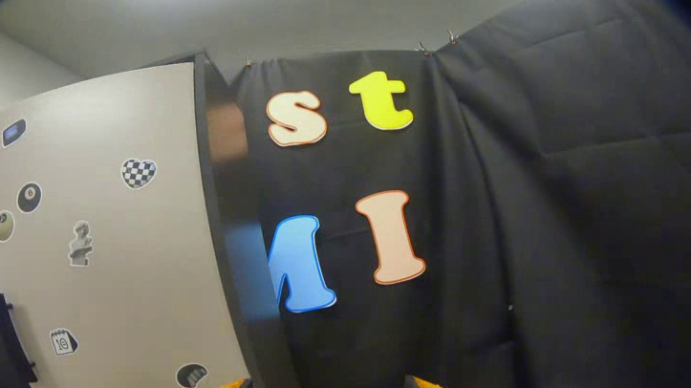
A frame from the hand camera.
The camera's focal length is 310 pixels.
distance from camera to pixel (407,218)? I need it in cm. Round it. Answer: 93 cm
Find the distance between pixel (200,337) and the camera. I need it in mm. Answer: 310 mm
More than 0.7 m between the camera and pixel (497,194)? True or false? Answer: true
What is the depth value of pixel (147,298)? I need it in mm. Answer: 298 mm
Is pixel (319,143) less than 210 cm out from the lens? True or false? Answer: true
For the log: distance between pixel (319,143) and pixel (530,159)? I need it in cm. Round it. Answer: 64 cm
